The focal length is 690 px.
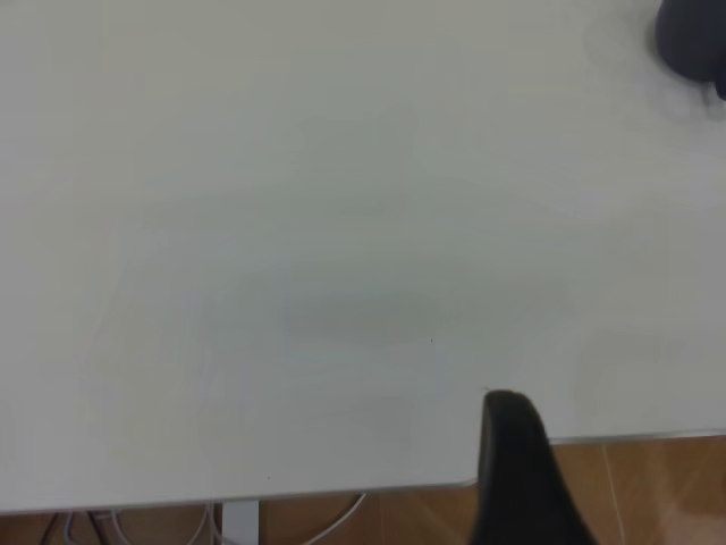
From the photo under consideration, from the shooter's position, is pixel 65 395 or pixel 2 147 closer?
pixel 65 395

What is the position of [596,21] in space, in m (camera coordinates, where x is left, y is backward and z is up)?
(-0.181, -0.563, 0.209)

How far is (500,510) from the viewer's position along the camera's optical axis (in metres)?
0.087

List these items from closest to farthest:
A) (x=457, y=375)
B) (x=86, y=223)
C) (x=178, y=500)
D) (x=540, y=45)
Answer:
1. (x=178, y=500)
2. (x=457, y=375)
3. (x=86, y=223)
4. (x=540, y=45)

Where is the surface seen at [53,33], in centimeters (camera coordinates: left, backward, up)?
(24.5, -54.4, 19.2)

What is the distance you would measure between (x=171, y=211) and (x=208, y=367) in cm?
11.7

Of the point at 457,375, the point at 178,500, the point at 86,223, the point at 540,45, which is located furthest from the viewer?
the point at 540,45

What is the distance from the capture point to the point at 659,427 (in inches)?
16.82

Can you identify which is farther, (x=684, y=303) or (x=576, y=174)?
(x=576, y=174)

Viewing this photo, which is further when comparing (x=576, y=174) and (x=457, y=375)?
(x=576, y=174)

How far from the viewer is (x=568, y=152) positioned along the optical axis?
50.9 centimetres

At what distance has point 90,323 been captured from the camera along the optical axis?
44.6 cm

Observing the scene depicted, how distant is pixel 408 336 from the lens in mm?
447

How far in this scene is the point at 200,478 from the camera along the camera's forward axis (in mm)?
408

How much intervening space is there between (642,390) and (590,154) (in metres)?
0.176

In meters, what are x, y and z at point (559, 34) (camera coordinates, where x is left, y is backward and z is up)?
(-0.150, -0.556, 0.196)

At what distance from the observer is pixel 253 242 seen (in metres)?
0.473

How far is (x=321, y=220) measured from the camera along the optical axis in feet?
1.578

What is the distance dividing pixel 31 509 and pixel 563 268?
35.9cm

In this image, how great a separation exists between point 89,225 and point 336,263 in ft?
0.558

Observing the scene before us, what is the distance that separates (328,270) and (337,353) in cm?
5.9

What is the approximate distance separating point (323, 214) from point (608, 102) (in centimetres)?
23.4

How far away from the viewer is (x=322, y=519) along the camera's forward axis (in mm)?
1062
